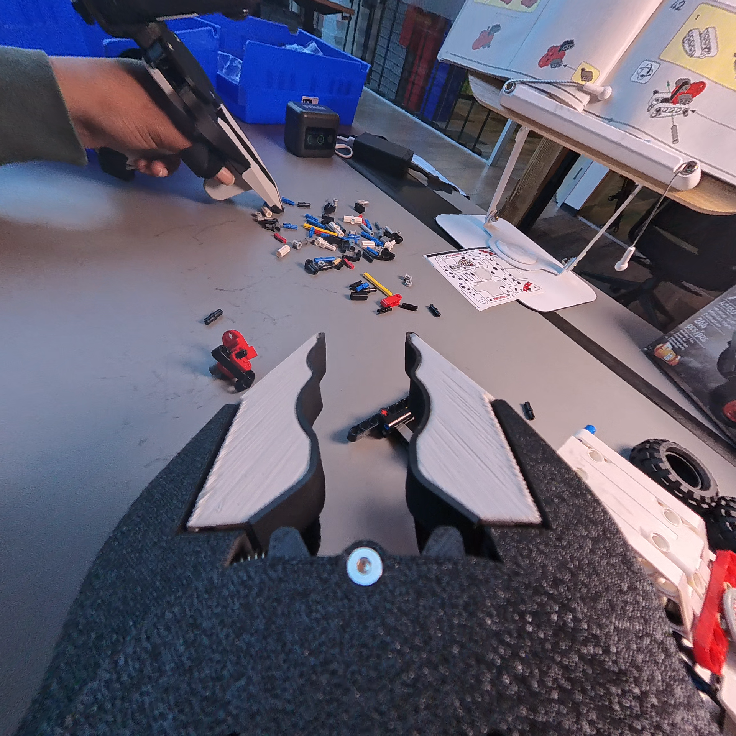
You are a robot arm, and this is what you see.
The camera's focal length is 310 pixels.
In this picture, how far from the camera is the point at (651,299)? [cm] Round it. Roughly 184 cm from the viewpoint.
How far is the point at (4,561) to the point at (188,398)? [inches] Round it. Roughly 4 in.
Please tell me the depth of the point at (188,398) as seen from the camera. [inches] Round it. It's 8 in away.
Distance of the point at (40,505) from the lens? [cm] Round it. 14 cm from the camera.
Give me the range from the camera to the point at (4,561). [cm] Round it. It's roughly 13 cm from the lens.
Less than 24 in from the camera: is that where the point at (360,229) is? Yes.
